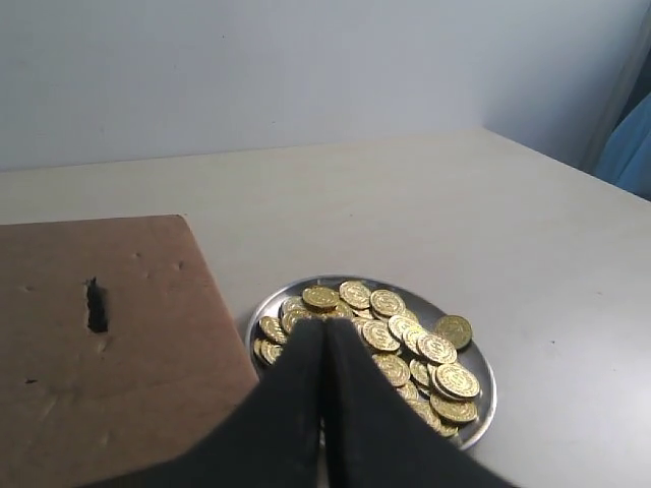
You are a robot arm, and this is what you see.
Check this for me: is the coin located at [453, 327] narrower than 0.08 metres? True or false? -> true
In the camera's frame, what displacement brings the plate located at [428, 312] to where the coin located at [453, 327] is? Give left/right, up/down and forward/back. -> right 0.017 metres / down 0.009 metres / back 0.023 metres
